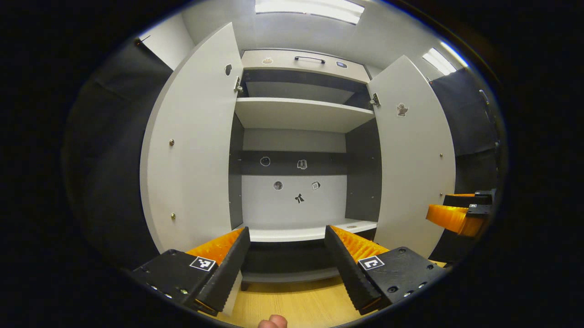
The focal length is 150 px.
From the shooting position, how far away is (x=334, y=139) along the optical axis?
2.179 feet

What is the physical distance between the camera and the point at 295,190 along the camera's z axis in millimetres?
648

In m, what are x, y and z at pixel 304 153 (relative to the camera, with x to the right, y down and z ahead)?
(0.059, -0.063, 0.649)

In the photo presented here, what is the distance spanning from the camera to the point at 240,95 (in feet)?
1.263

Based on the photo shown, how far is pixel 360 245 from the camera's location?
88mm

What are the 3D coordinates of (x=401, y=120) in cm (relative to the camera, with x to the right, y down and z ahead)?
(29.8, -13.9, 29.4)

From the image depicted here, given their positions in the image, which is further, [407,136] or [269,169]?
[269,169]

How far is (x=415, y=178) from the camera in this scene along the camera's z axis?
0.857ft

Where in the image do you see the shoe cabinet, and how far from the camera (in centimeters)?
[296,136], 64.3 centimeters

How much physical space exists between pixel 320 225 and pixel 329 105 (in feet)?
1.661

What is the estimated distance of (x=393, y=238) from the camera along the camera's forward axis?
306mm

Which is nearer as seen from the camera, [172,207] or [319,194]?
[172,207]

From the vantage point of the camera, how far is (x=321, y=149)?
2.158 ft

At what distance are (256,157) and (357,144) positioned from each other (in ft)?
1.440

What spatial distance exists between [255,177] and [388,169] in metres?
0.521

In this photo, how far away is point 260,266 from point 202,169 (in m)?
0.506

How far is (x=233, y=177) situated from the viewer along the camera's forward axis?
0.464 meters

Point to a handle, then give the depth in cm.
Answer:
(310,59), 38.3 cm

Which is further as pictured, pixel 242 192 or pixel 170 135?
pixel 242 192
